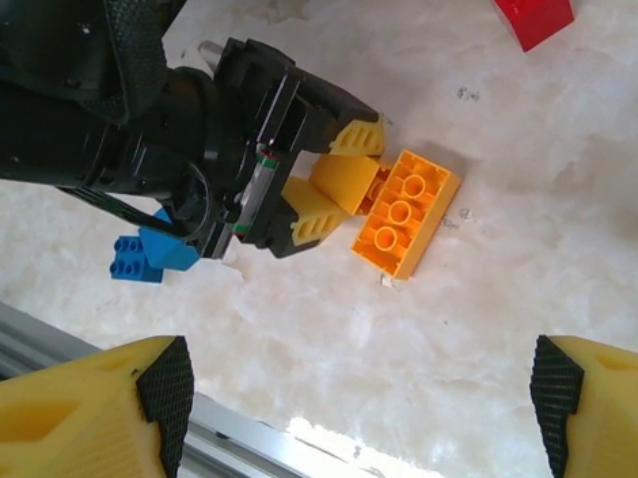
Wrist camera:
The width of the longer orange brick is 3.7 centimetres.
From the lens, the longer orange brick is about 29.8 centimetres away.
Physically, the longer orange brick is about 6.4 centimetres in length.
